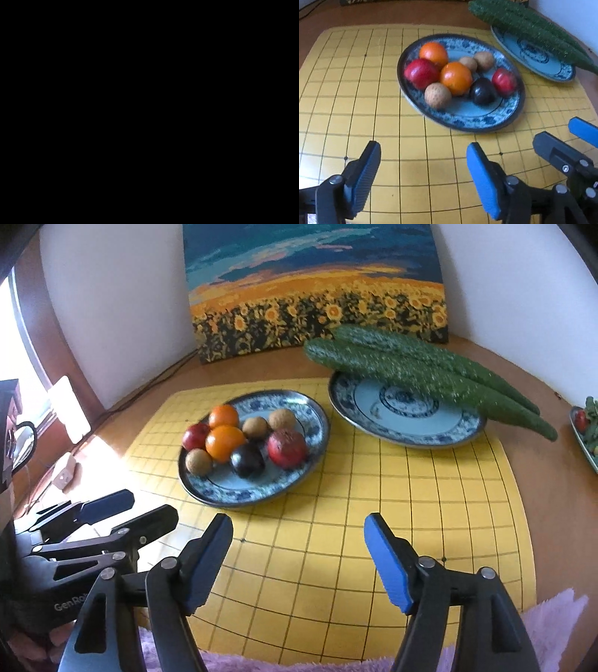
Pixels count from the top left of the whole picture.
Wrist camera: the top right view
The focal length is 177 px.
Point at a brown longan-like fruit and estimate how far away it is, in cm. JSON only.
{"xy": [437, 95], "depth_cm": 15.2}
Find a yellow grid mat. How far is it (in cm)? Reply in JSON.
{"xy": [349, 104], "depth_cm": 17.0}
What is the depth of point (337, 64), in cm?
20.3
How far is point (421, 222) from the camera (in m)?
0.111
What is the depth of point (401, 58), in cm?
19.2
